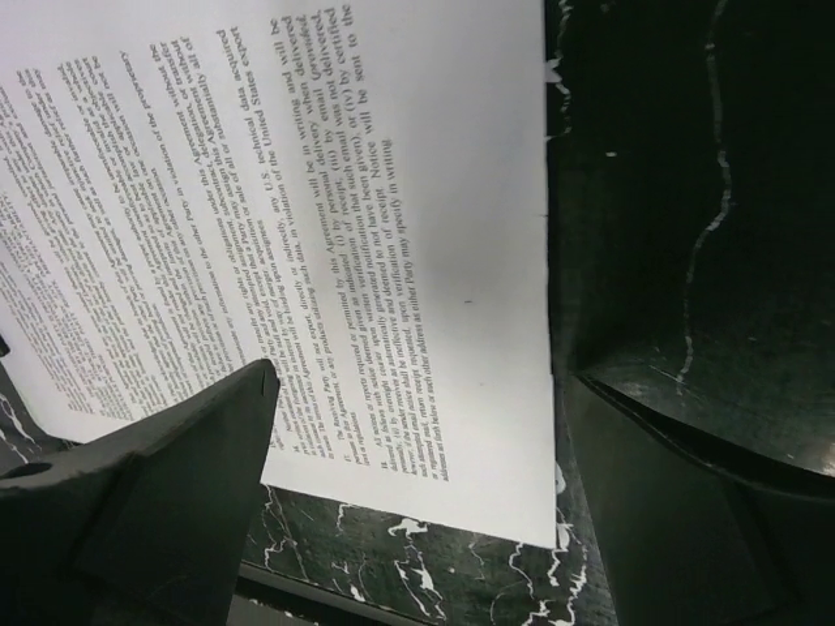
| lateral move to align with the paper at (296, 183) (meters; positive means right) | -0.04 |
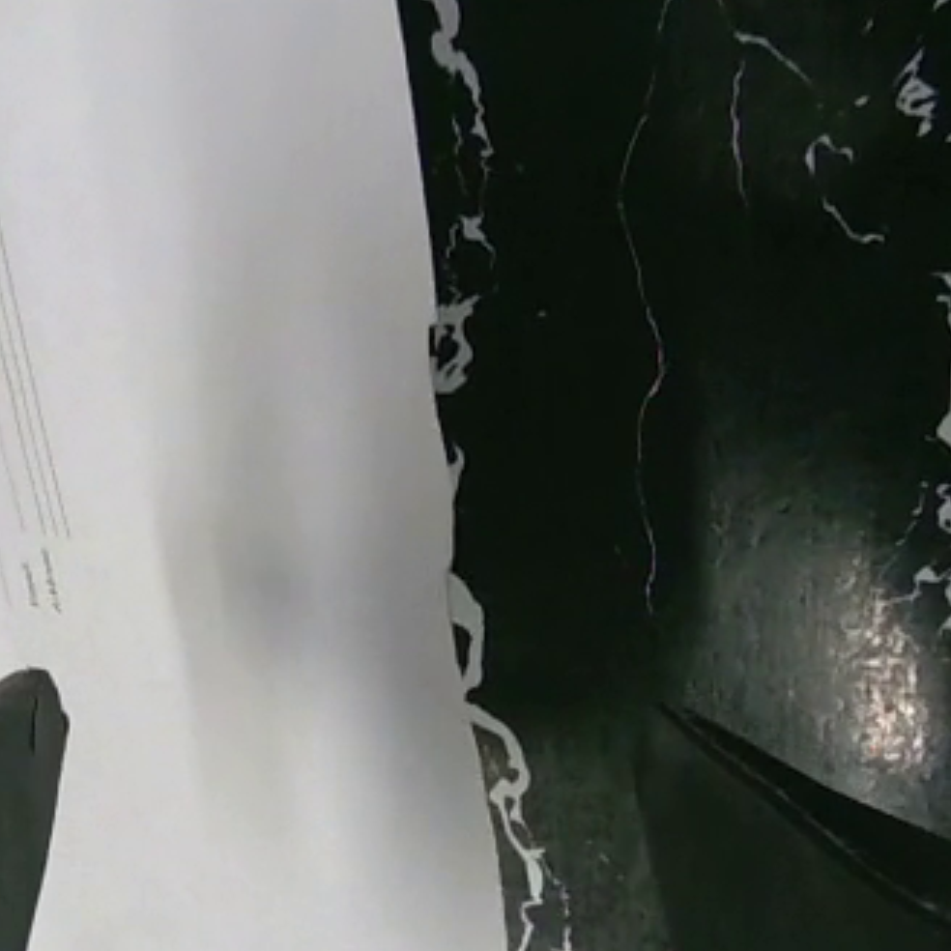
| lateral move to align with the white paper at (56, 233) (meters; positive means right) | -0.07 |
